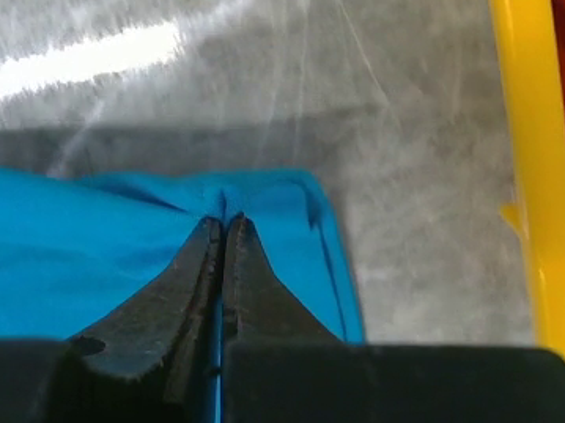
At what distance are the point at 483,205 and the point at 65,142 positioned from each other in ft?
0.517

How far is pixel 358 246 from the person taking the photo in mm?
236

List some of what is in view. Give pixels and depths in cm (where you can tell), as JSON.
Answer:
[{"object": "yellow bin", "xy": [512, 51], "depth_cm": 15.1}, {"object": "fabric", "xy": [224, 195]}]

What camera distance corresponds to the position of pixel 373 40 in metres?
0.212

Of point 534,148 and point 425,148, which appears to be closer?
point 534,148

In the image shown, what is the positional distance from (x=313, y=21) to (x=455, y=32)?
0.048m

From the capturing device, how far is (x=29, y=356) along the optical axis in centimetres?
3.4

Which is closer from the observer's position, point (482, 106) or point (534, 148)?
point (534, 148)

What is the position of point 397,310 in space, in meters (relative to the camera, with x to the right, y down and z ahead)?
(0.043, 0.037, 0.243)

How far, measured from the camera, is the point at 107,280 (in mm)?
242

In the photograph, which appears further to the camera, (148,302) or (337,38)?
(337,38)

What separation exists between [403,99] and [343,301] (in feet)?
0.259

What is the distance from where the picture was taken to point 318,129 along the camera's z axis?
8.80 inches

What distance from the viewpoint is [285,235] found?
0.228 metres

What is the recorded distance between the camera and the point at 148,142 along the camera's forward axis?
230 mm

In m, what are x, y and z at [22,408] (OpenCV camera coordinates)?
(-0.013, 0.010, 0.032)

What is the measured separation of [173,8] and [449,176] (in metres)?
0.116

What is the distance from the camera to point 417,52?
212 mm
